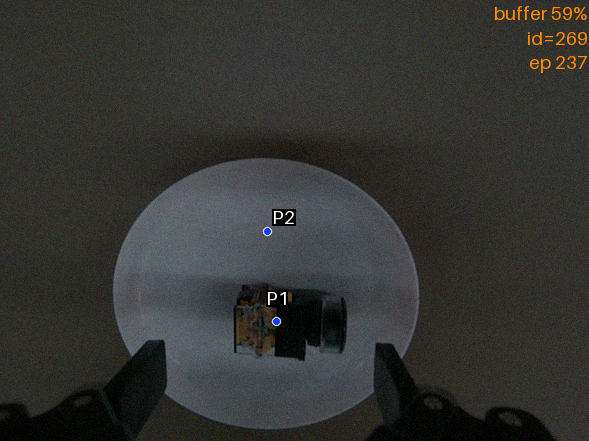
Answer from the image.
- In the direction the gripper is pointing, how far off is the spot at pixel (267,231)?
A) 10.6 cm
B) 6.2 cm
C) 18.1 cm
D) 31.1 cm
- B) 6.2 cm
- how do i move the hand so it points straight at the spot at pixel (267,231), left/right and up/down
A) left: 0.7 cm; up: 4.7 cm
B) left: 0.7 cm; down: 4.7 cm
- A) left: 0.7 cm; up: 4.7 cm
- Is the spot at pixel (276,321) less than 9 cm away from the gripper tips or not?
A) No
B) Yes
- B) Yes
